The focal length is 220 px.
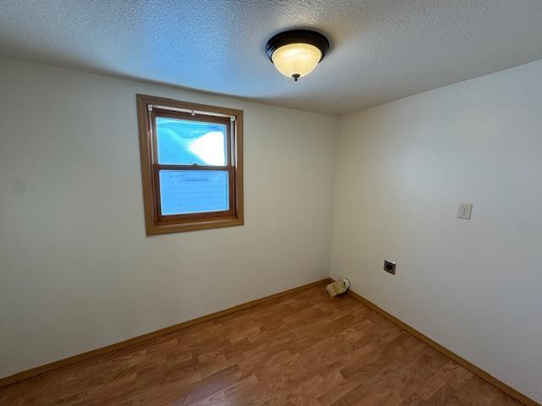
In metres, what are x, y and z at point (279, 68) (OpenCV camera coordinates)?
(0.05, -0.74, 1.22)

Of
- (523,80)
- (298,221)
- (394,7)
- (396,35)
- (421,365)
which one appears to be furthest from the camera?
(298,221)

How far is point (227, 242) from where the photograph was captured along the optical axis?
221cm

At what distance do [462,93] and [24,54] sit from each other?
291cm

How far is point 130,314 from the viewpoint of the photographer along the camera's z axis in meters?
1.86

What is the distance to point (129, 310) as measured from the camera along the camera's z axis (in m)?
1.85

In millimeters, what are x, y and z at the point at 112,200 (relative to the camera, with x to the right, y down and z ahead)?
(-1226, -16, 1702)

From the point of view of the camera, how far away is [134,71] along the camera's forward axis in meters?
1.52

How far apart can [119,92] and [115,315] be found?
1758mm

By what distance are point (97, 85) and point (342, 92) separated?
189 cm

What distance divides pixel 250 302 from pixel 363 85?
92.3 inches

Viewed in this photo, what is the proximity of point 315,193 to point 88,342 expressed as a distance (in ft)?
8.25

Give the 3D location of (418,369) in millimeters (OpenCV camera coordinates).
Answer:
(1119, 1260, 1669)

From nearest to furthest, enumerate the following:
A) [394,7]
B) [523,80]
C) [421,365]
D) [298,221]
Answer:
[394,7], [523,80], [421,365], [298,221]

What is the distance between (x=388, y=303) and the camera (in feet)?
7.40

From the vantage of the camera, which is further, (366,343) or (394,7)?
(366,343)

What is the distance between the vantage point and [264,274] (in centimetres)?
248

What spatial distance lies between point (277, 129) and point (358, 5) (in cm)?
145

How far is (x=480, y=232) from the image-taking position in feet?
5.21

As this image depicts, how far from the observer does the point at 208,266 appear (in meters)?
2.15

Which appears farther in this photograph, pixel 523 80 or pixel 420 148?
pixel 420 148

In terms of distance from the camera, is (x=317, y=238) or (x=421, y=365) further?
(x=317, y=238)

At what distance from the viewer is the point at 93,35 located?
113cm
